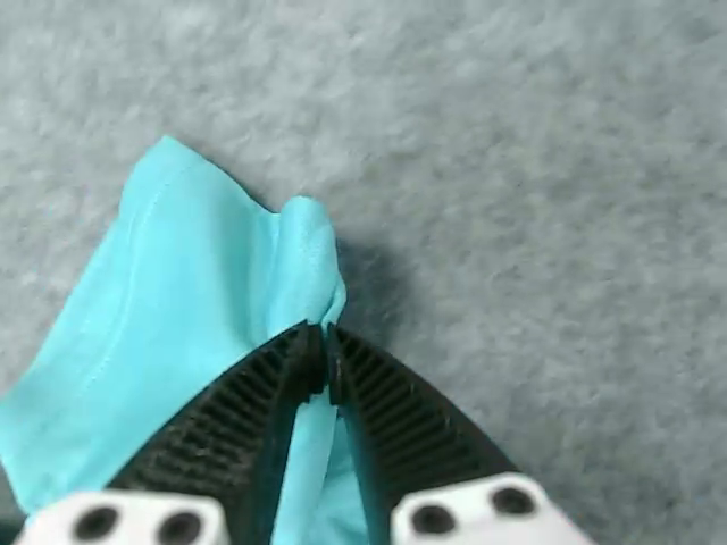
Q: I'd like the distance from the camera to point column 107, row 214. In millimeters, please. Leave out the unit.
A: 178
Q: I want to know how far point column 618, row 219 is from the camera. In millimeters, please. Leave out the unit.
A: 167
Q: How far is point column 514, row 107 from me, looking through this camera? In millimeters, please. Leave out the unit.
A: 167
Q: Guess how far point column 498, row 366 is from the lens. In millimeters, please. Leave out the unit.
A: 171
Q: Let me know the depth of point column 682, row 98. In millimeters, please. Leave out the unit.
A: 164
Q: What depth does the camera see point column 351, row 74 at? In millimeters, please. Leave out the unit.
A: 170
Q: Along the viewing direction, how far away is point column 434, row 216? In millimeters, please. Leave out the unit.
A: 170
